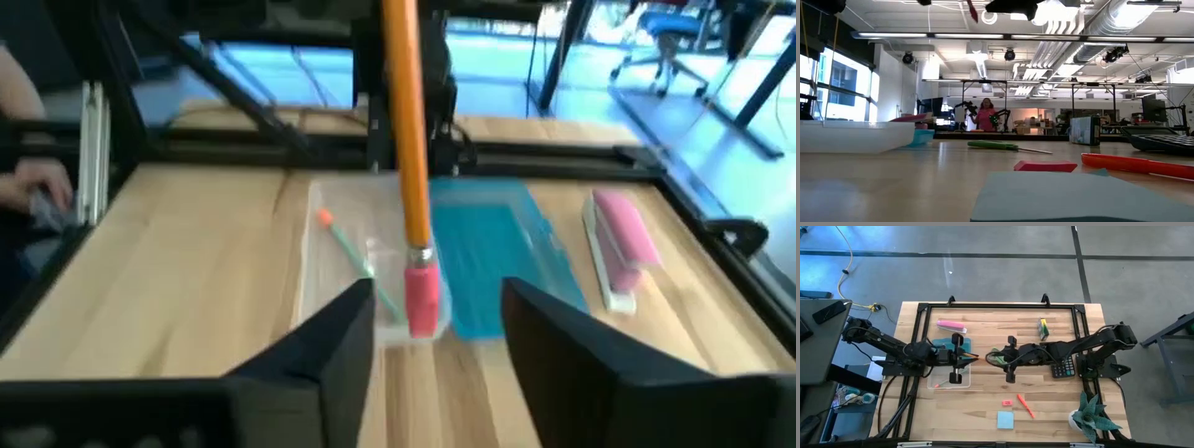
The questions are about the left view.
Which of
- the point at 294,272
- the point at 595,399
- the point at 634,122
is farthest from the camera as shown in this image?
the point at 634,122

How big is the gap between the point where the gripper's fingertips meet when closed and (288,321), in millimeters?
305

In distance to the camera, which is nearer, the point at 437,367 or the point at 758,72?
the point at 437,367

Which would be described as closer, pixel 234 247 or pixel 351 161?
pixel 234 247

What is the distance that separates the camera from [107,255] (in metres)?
0.416

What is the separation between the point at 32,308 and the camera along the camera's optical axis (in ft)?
1.197

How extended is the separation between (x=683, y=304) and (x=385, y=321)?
0.328 meters

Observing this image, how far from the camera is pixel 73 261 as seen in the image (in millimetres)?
408

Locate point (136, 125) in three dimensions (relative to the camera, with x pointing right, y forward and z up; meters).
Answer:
(-0.318, 0.481, 0.120)

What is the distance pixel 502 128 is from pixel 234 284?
0.477 meters

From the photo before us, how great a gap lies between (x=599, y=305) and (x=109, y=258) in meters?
0.513

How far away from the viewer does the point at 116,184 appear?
489 millimetres

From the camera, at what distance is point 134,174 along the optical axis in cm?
51.1

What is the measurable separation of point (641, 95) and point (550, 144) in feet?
9.741

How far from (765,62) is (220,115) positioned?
12.746 ft

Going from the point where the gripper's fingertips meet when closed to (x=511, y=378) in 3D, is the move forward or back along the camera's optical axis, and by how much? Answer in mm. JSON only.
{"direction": "forward", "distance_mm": 250}

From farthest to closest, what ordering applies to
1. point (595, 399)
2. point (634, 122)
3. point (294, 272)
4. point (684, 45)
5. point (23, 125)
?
1. point (684, 45)
2. point (634, 122)
3. point (23, 125)
4. point (294, 272)
5. point (595, 399)

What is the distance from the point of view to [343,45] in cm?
82.3

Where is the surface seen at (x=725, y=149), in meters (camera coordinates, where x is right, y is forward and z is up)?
(2.000, 2.492, 0.478)

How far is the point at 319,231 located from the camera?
0.469m

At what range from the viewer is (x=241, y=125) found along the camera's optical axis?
592 mm

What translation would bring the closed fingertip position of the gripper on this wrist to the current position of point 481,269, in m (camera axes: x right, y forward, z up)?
(0.076, 0.336, -0.029)

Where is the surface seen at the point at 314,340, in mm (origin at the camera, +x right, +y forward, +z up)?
(-15, 70, -20)

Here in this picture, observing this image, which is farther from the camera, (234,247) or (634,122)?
(634,122)

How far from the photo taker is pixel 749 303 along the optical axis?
0.448 m

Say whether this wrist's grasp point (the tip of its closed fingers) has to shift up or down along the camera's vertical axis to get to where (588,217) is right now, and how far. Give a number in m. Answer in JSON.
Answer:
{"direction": "up", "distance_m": 0.029}

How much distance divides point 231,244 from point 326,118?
0.915 ft
